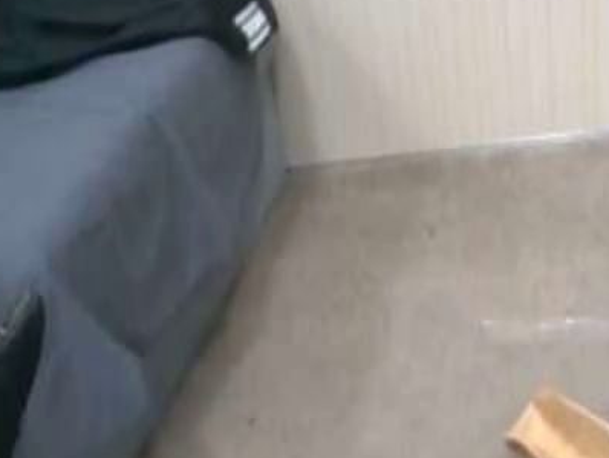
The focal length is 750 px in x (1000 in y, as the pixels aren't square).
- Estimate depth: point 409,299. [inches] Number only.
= 39.6
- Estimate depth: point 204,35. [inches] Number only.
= 42.5
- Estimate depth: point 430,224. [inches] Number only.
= 44.6
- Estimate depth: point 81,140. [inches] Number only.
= 33.7
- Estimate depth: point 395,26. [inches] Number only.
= 49.4
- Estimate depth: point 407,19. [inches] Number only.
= 48.9
